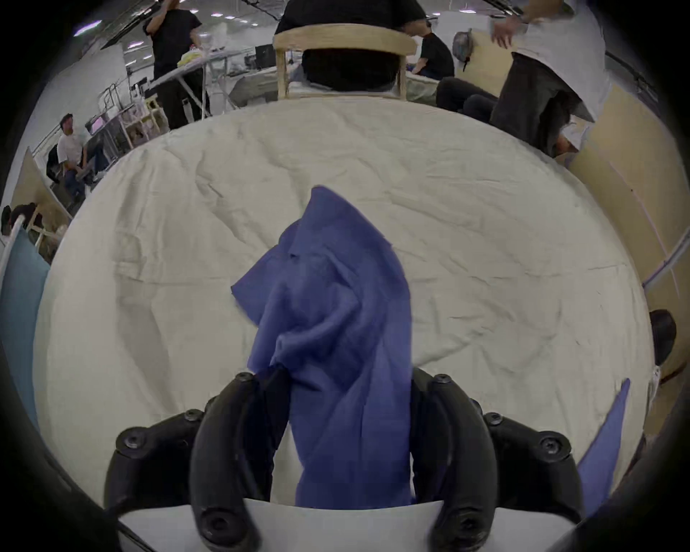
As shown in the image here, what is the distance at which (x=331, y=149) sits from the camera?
211 mm

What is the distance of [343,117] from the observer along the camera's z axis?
274 millimetres

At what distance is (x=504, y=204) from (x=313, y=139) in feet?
0.83

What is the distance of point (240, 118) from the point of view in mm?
286

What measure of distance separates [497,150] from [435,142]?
0.19 metres

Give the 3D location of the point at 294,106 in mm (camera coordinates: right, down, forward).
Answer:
(-103, -345, 311)

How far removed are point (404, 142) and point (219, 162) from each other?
246mm

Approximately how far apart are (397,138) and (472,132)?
24.9 cm

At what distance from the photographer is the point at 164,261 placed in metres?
0.14

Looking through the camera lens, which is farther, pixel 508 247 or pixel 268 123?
pixel 268 123

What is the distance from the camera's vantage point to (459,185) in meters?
0.19

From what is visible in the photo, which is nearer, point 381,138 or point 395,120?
point 381,138

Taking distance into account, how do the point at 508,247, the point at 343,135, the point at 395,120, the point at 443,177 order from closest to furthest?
the point at 508,247 < the point at 443,177 < the point at 343,135 < the point at 395,120

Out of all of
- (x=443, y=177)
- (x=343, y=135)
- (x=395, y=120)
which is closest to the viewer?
(x=443, y=177)

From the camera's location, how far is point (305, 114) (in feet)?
0.92

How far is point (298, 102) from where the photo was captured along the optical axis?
33.0 cm

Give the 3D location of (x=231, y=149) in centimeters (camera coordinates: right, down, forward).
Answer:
(-15.5, -17.4, 21.6)

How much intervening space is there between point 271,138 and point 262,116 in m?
0.13

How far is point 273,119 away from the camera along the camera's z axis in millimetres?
271

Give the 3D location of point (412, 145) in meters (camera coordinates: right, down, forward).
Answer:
(0.091, -0.181, 0.234)

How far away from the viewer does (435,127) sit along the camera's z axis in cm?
29.2

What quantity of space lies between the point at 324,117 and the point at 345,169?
179 mm

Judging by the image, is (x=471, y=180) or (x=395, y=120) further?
(x=395, y=120)
